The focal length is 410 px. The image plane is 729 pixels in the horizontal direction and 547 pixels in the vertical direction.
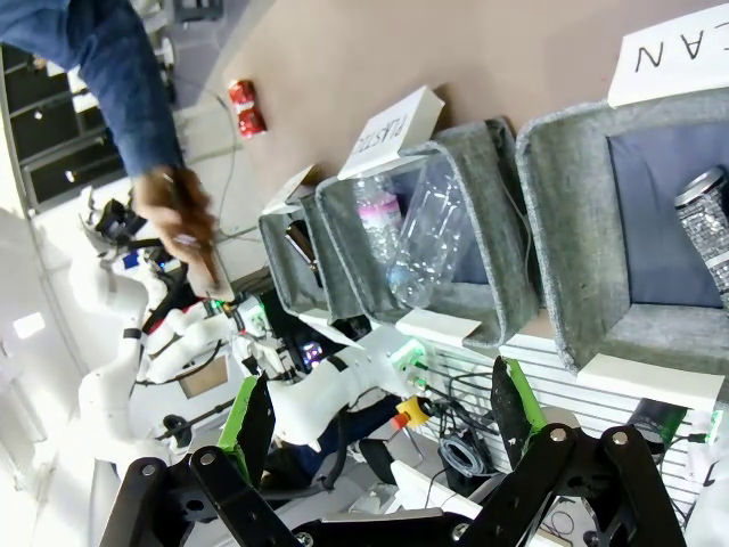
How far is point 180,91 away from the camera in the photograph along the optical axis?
4242 millimetres

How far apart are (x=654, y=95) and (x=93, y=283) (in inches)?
37.34

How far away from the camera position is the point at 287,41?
641 mm

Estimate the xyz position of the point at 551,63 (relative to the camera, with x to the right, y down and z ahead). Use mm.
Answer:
(174, -201, 321)

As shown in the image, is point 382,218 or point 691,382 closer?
point 691,382

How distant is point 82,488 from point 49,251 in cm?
342.6

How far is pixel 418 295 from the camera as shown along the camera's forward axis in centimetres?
56.2

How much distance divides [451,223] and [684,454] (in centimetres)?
51.6

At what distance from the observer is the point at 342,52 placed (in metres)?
0.55

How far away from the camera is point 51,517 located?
1840mm

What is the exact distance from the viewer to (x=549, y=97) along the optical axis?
0.34m

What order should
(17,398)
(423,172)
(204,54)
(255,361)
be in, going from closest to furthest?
(423,172) → (255,361) → (17,398) → (204,54)

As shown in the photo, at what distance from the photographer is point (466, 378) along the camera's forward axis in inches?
33.64

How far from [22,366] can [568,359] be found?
13.685ft

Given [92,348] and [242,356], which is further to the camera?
[92,348]

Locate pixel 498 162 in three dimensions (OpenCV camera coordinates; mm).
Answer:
(133, -117, 385)

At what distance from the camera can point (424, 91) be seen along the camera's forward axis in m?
0.41

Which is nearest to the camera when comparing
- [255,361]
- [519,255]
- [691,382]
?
[691,382]

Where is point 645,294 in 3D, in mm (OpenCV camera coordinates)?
(266, 13, 330)

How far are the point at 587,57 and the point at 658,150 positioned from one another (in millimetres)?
102

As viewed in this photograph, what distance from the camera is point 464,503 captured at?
36.29 inches

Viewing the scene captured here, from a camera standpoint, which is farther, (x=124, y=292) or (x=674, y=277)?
(x=124, y=292)

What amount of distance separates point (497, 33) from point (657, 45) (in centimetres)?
18.7
